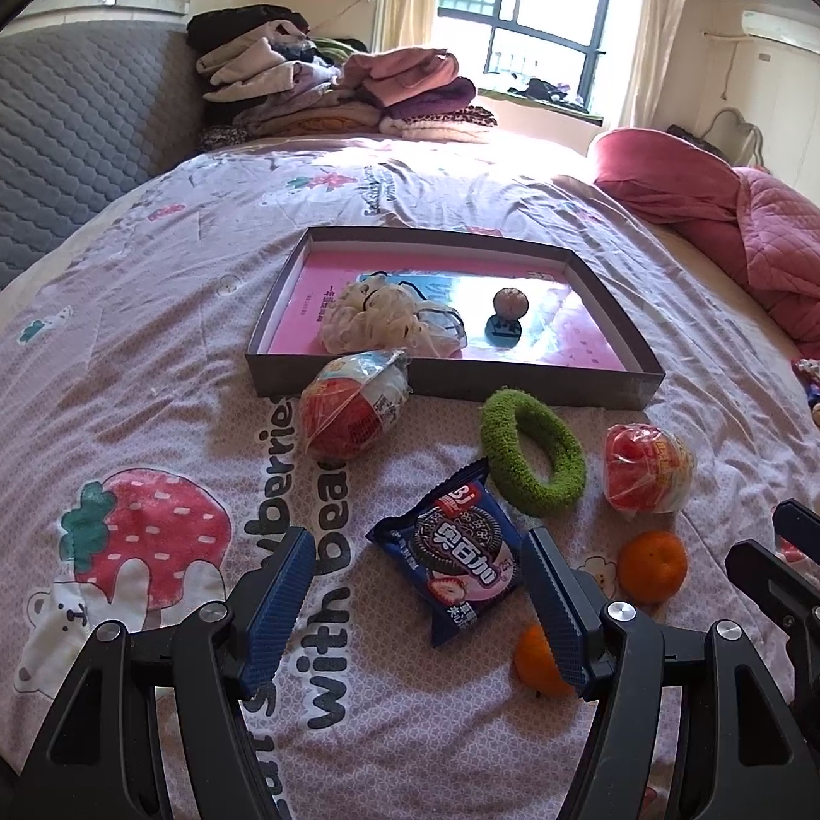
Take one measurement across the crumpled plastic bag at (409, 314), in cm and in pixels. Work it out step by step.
Real span ≈ 9.9 cm
Edge pixels: (325, 312), (460, 316)
Apparent span = √((460 - 325)² + (316 - 312)²) = 135 px
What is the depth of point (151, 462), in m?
0.20
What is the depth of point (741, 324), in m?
0.45
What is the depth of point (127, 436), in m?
0.21
